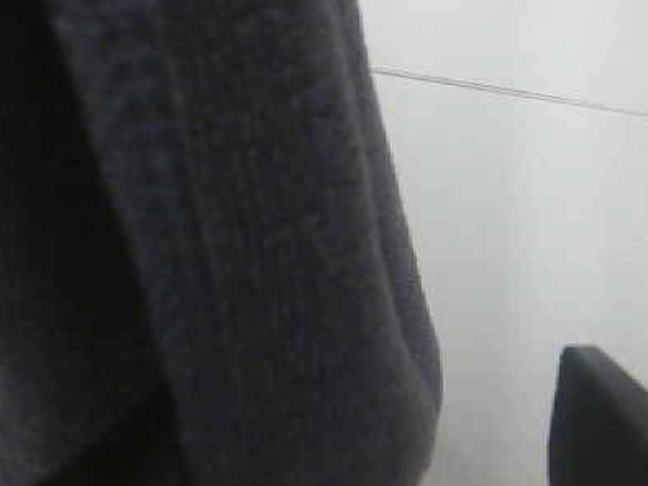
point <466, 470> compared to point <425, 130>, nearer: Point <466, 470>
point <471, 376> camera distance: 13.9 inches
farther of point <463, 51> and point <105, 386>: Point <463, 51>
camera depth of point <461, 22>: 19.7 inches
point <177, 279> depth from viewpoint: 3.3 inches
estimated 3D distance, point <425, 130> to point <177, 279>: 14.6 inches
